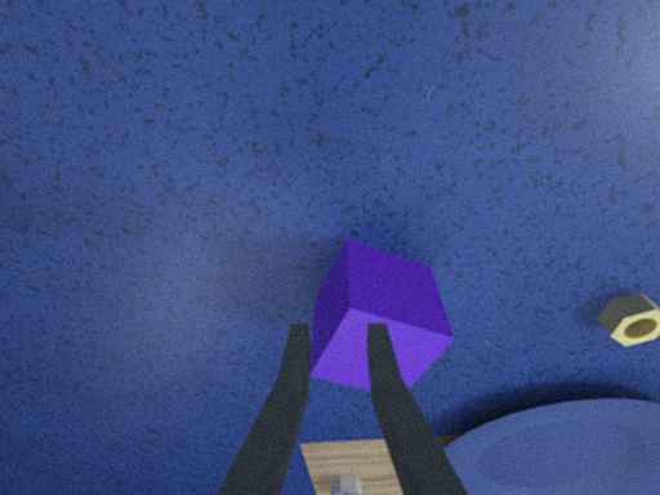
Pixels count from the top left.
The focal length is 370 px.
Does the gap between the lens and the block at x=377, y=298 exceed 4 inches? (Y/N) Y
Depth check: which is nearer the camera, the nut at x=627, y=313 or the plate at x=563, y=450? nut
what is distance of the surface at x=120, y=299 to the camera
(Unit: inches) 8.3
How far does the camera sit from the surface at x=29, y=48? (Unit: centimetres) 13.6
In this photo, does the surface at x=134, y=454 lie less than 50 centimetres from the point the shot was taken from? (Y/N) Y
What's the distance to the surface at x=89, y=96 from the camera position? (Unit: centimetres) 14.5
